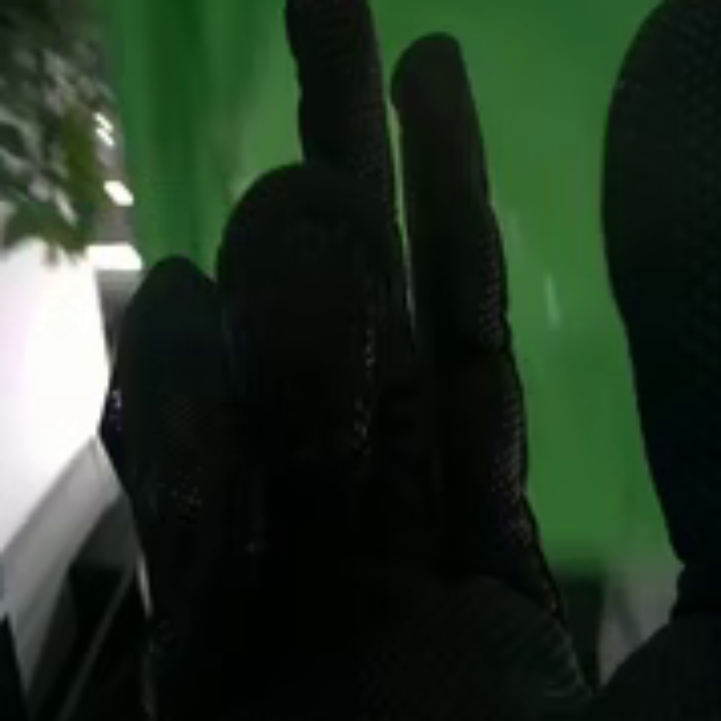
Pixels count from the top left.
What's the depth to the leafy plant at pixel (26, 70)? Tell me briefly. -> Roughly 2.31 m.
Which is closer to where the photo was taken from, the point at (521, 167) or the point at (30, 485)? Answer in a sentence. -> Pretty sure it's the point at (521, 167).
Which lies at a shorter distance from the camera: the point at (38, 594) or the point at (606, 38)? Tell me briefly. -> Going with the point at (606, 38).
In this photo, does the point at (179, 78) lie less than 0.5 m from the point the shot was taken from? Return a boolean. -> False
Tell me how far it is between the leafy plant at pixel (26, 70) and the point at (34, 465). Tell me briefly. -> About 1.33 m apart.
